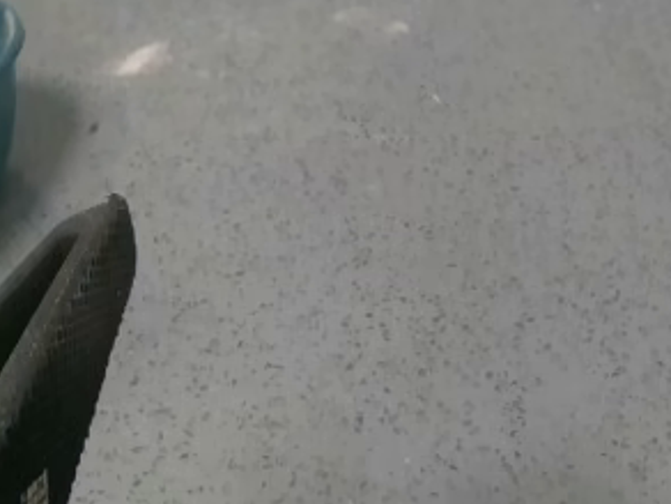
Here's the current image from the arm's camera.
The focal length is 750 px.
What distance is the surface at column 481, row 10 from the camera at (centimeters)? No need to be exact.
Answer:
About 54 centimeters
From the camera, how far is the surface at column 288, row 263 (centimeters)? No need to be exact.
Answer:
About 36 centimeters
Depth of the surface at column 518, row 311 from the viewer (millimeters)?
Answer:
About 334 millimeters
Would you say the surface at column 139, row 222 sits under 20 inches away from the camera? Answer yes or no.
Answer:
Yes
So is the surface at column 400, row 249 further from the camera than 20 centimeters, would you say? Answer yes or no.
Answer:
Yes
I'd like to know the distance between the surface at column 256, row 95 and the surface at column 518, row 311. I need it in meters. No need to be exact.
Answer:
About 0.23 meters
